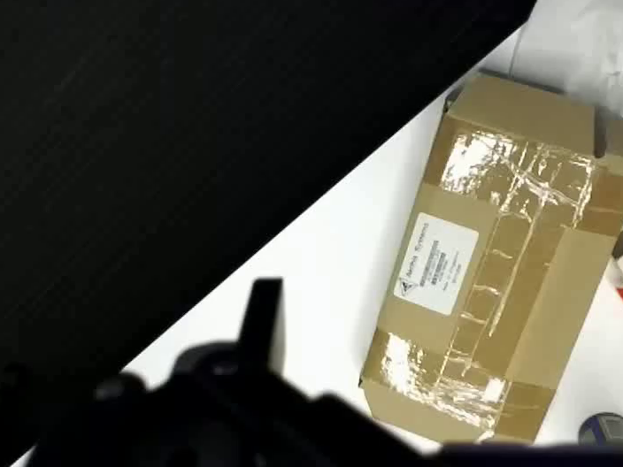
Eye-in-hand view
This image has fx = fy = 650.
**Depth to the point at (7, 167), please. Answer in mm.**
1411 millimeters.

**What is the depth value of the point at (506, 251) (mm)?**
505 millimeters.

**Along the viewing direction, how far away is the point at (385, 158) (mm)?**
553 millimeters.

**Measure how far the point at (7, 167) and the point at (385, 158) are from each other. Answer in mm.**
1117 millimeters.

**how far apart the point at (194, 449) and the point at (404, 214)
Answer in mm.**
464 millimeters.

